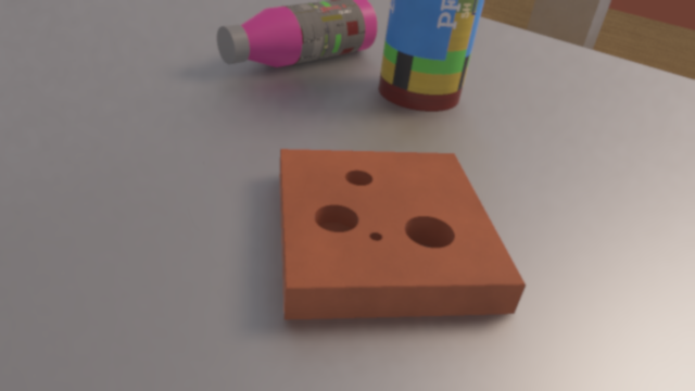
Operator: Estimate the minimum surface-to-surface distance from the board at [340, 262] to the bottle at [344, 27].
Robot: 14.2 cm.
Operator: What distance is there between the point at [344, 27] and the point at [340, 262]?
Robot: 28.8 cm.
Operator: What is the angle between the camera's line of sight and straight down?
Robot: 55°.
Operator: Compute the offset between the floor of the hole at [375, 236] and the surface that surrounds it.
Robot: 0.4 cm.
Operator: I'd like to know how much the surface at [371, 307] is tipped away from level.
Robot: 90°.
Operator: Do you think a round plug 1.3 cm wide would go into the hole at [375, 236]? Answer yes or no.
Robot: No.
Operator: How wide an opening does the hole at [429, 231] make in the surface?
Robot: 2.5 cm.
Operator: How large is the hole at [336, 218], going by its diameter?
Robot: 2.3 cm.
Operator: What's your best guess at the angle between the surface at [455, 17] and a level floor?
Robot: 90°.
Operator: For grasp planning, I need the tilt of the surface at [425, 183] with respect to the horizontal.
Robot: 0°.
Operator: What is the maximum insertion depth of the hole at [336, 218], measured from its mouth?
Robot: 1.2 cm.
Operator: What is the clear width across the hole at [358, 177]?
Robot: 1.6 cm.
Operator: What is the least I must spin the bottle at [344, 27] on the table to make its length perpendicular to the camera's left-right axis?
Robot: 47°.
